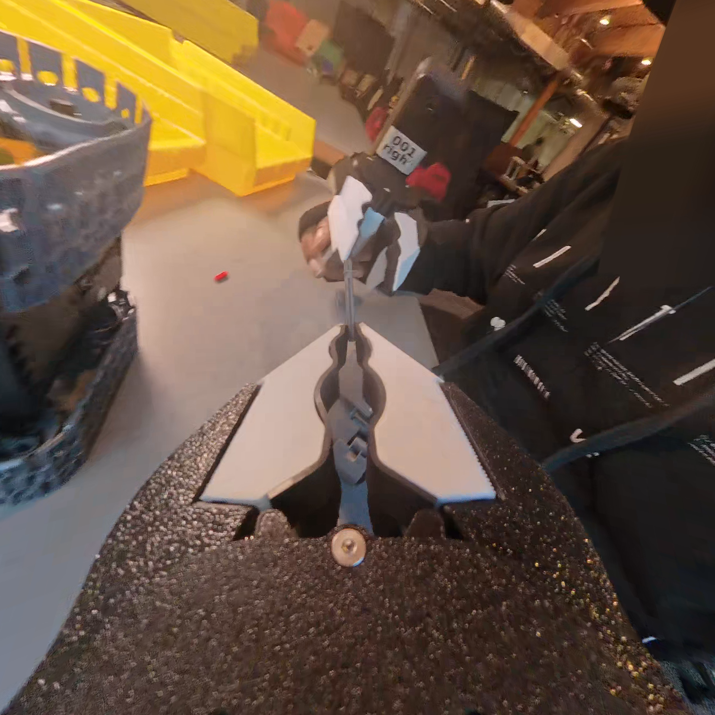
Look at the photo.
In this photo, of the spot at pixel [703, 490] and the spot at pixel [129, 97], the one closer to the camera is the spot at pixel [129, 97].
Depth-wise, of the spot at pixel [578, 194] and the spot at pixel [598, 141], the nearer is the spot at pixel [578, 194].
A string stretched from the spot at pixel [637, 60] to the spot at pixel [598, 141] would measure 122 centimetres.
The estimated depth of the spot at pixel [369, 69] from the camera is 374 centimetres.
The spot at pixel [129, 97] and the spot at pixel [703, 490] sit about 37 centimetres from each other.
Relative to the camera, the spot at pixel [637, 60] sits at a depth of 449 centimetres.
